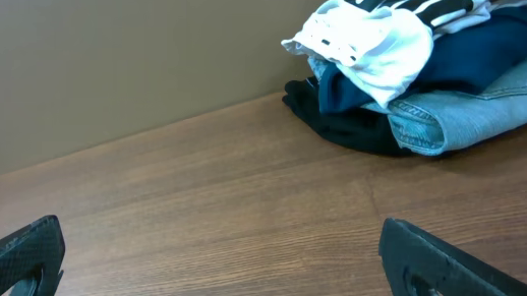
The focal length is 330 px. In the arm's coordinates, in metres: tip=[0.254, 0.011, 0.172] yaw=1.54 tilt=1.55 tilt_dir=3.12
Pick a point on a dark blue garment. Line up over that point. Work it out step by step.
Dark blue garment: at (477, 47)
Spot straight below the gripper: below the image
Offset right in the image ≈ 0.230 m
Offset up in the image ≈ 0.256 m
Image right, in the arm's axes = (cos(yaw), sin(yaw)) = (cos(1.54), sin(1.54)) = (0.031, 1.000)
Image up, in the arm's axes = (-sin(yaw), cos(yaw)) = (-1.000, 0.031)
Move = offset right × image right + offset up × image up = 0.230 × (0.031, 1.000) + 0.256 × (-1.000, 0.031) = (-0.249, 0.238) m
Target = tip + move = (0.254, 0.011) + (-0.249, 0.238) = (0.005, 0.249) m
Length of the move = √((-0.249)² + 0.238²) = 0.344 m
Lined up before moving (within 0.02 m)? 0.344 ≥ 0.02, so no
